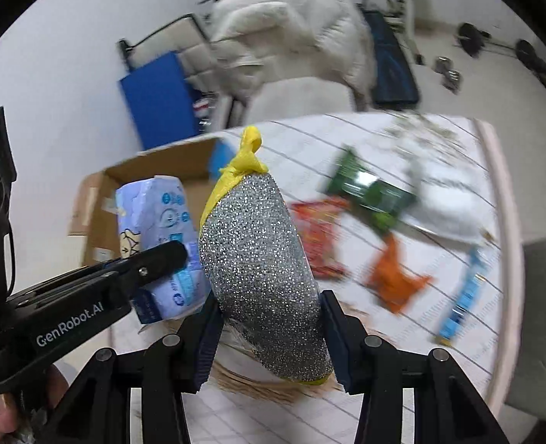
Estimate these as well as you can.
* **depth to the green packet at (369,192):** 326 mm
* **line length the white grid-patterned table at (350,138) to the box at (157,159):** 332 mm
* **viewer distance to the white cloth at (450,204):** 276 mm
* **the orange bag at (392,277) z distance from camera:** 279 mm
